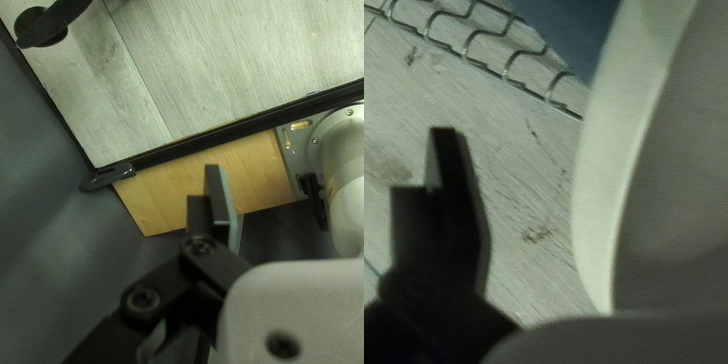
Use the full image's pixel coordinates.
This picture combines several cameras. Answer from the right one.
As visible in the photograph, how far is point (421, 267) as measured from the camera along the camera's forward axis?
112 millimetres

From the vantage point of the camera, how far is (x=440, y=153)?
13.3 centimetres

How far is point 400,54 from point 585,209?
0.981ft

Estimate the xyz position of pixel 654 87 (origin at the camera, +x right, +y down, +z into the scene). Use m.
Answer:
(0.024, -0.022, 0.175)

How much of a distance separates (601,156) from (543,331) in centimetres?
10.5

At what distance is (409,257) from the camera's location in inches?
4.68

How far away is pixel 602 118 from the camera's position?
7.29 inches

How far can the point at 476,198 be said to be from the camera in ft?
0.411

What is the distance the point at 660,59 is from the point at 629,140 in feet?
0.067

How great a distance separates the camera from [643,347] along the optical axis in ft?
0.279

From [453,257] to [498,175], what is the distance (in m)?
0.335

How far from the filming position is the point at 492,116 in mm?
444

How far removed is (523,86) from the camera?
0.412 metres

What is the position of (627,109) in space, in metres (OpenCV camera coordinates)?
(0.019, -0.018, 0.179)

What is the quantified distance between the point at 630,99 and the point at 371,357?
0.329 feet

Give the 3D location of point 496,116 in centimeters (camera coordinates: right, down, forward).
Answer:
(-3.1, -4.1, 44.2)

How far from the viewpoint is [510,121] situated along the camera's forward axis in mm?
440

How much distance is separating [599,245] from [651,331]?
0.109 m
